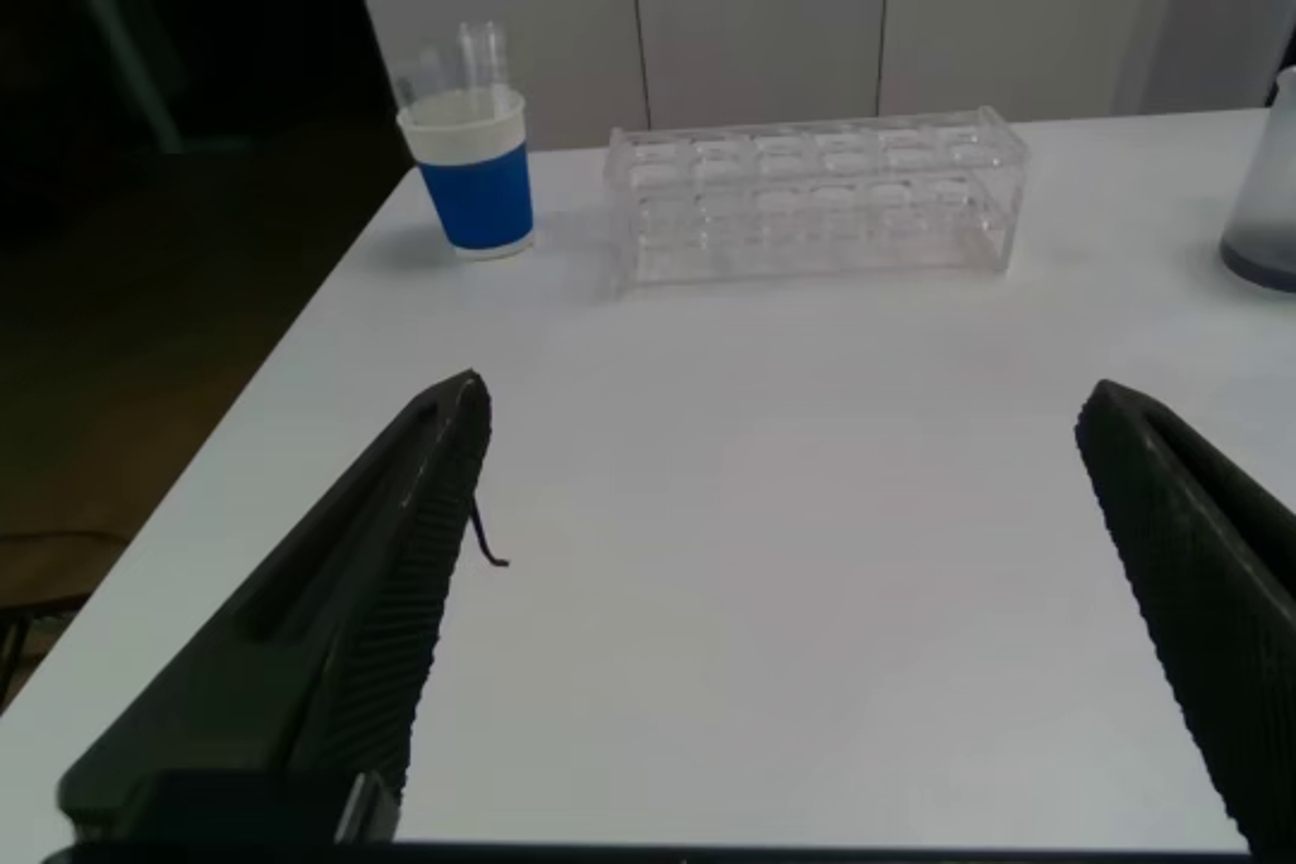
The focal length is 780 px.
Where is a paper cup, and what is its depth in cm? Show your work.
Position in the image: (471, 154)
Endpoints: (459, 91), (473, 258)
Size in pixels = √((473 - 459)² + (258 - 91)²) = 168 px
Actual size ≈ 10.4 cm
Depth = focal length · actual size / size in pixels = 780 · 10.4 / 168 = 48.3 cm
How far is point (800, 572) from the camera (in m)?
0.307
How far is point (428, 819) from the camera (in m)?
0.243
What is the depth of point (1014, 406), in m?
0.373
